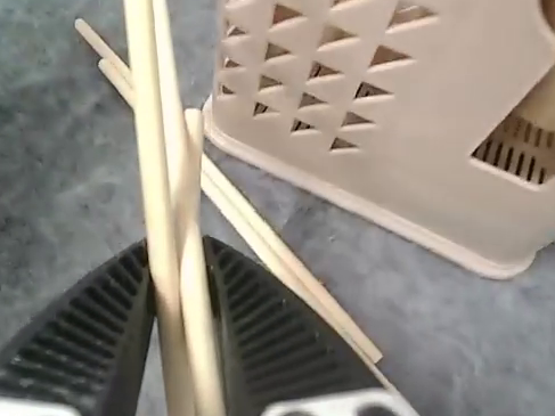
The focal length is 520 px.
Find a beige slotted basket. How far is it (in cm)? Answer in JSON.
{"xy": [388, 41], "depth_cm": 14.5}
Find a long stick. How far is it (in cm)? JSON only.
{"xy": [149, 166], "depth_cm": 11.5}
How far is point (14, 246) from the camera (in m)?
0.194
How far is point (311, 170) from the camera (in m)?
0.210
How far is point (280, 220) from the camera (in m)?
0.202
